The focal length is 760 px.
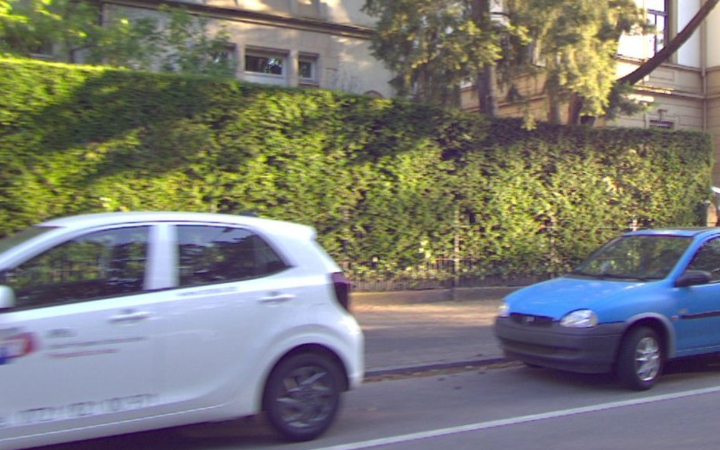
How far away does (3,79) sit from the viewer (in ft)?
31.6

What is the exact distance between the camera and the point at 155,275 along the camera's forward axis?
4.68m

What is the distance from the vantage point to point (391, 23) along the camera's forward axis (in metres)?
12.8

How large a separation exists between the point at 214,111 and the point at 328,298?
6.28 meters

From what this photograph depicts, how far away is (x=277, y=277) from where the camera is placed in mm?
5086

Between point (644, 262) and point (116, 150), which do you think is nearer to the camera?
point (644, 262)

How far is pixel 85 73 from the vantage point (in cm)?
1002

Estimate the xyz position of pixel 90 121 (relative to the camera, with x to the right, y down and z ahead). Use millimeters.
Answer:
(-3535, -1306, 10093)

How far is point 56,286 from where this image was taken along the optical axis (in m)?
4.40

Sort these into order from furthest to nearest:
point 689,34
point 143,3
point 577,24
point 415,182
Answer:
point 689,34
point 143,3
point 415,182
point 577,24

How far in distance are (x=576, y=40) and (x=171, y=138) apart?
6.58m

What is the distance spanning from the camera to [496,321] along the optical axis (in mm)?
7228

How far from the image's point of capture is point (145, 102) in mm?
10407

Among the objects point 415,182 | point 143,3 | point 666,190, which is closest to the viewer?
point 415,182

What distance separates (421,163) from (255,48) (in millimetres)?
9669

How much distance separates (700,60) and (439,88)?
45.3 ft

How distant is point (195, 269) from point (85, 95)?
20.2 ft

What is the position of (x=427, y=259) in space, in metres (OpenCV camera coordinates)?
(1.12, 0.56, 12.59)

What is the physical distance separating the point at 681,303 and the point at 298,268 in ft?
12.5

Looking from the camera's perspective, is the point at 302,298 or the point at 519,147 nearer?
the point at 302,298

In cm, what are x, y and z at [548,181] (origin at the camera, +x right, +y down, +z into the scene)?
(350, -78, 1385)

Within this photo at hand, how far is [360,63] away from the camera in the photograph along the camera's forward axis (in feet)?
60.0

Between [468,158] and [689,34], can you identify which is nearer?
[468,158]
